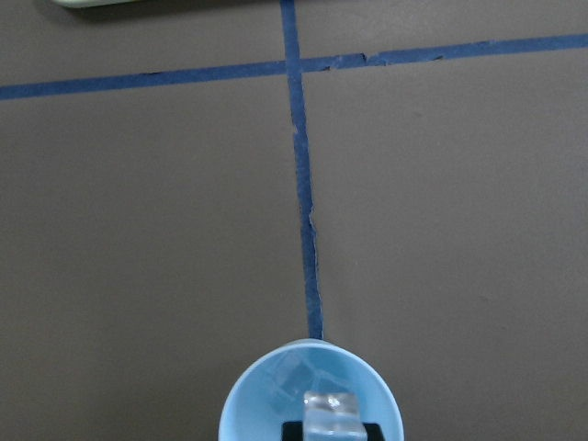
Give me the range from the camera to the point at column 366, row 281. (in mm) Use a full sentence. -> The camera is 267 mm from the point at column 366, row 281.
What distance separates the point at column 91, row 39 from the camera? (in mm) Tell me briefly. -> That's 291 mm.
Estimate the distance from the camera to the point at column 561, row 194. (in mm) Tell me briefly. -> It's about 271 mm away.
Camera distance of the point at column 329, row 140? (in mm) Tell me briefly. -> Its depth is about 279 mm.
